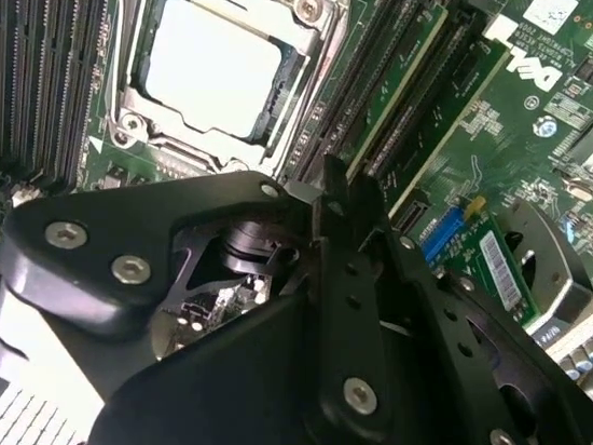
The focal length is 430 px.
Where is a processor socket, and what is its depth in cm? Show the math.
Position in the image: (230, 42)
Opposite edges: (114, 56), (329, 68)
Apparent size = sqrt((329 - 114)^2 + (68 - 56)^2) = 215 px
Physical size: about 8.0 cm
Distance = focal length * physical size / apparent size = 430 * 8.0 / 215 = 16.0 cm
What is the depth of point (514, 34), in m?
0.14
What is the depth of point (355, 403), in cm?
6.2
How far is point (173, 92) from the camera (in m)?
0.16
